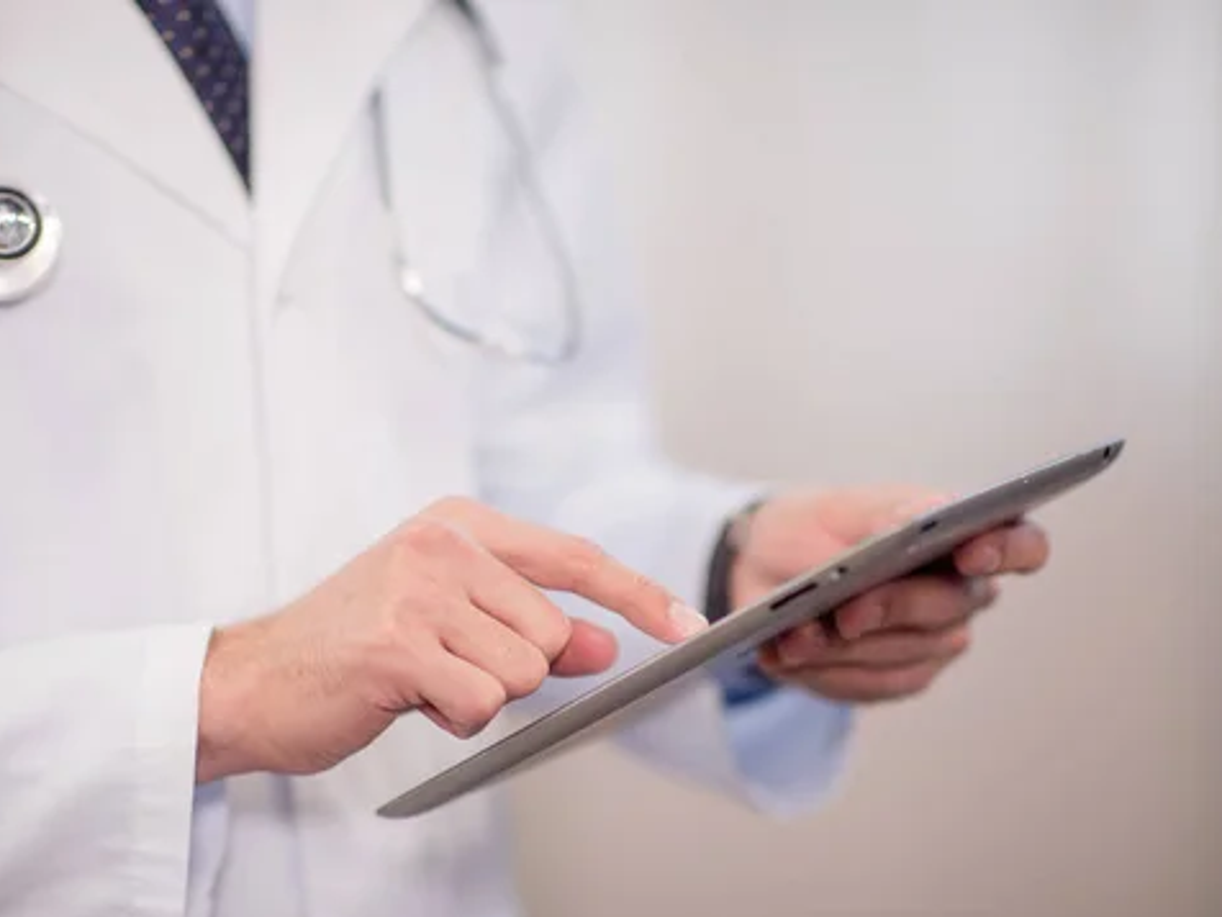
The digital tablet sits 53 cm from the camera.
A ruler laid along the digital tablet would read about 24 cm.
